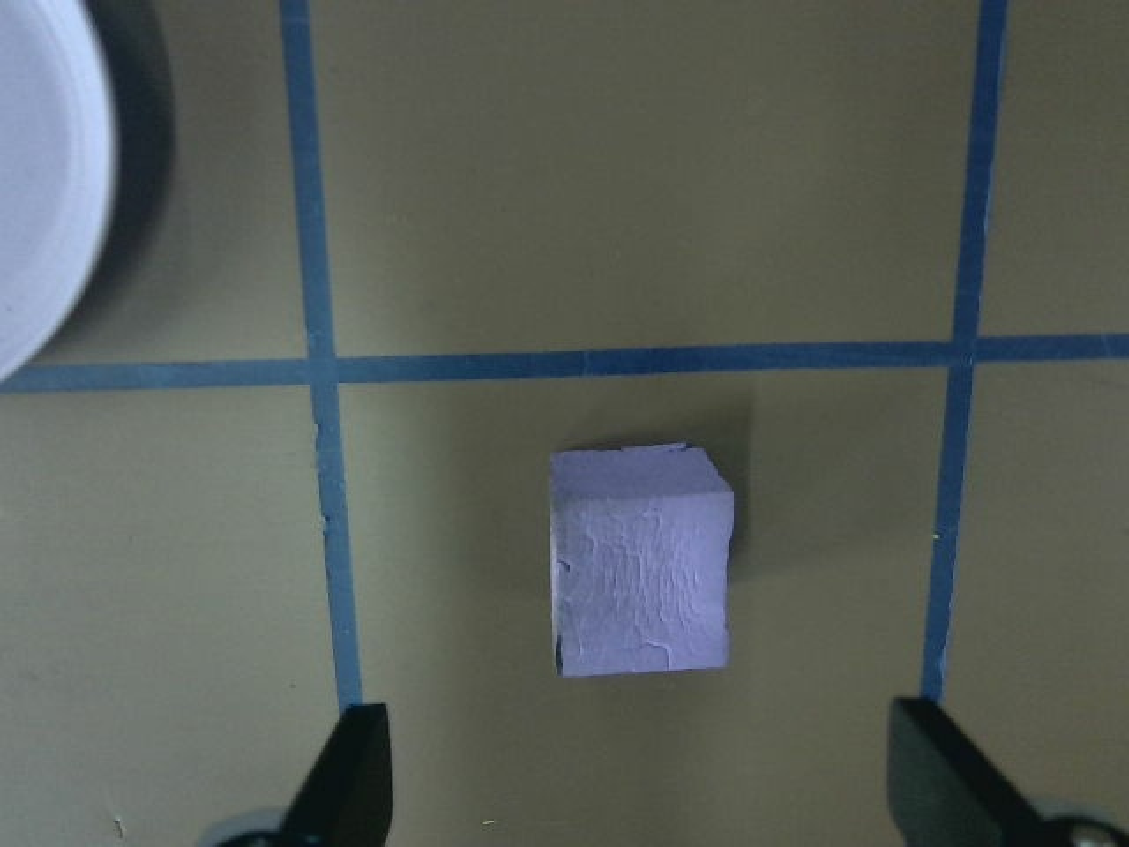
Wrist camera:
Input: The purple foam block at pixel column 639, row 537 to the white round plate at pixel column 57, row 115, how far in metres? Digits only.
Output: 0.242
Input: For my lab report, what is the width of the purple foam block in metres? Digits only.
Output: 0.055
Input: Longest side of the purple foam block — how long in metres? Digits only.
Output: 0.080
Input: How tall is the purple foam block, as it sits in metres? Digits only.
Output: 0.062
